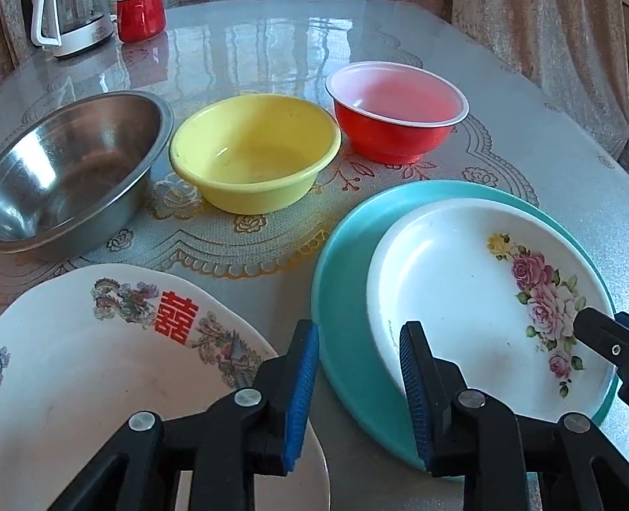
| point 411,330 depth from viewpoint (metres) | 0.111 |
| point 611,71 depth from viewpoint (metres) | 0.823 |
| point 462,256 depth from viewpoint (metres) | 0.206 |
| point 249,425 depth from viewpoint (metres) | 0.073 |
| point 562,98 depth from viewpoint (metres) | 0.853 |
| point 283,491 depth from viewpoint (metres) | 0.114 |
